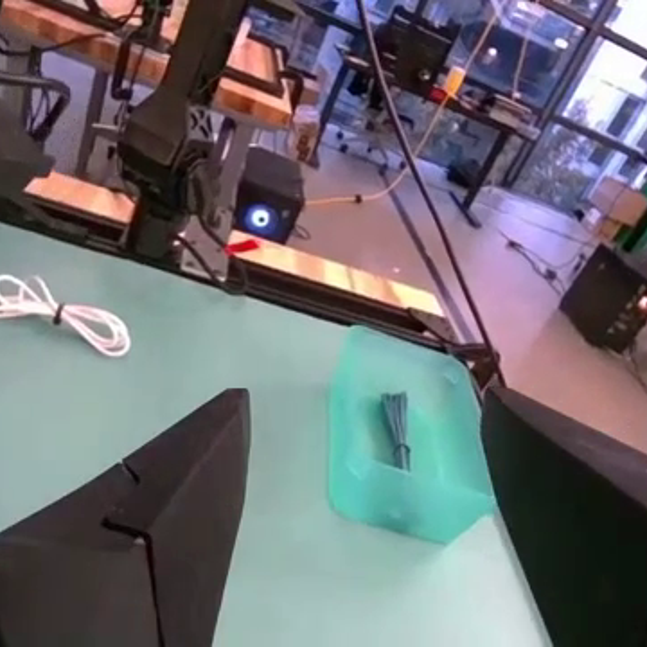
How far sideways must you move the gripper to be aligned with the teal bin at pixel (426, 502), in mm? Use a full sentence. Answer: The left-right offset of the teal bin at pixel (426, 502) with respect to the end effector is 64 mm to the right.
After going 100 mm forward, am I still short of the teal bin at pixel (426, 502)? Return a boolean. Answer: True
In the image, to point at the teal bin at pixel (426, 502), up or down for the end effector? Use a full sentence. Answer: Seen from the hand camera, aiming at the teal bin at pixel (426, 502) calls for a shift down.
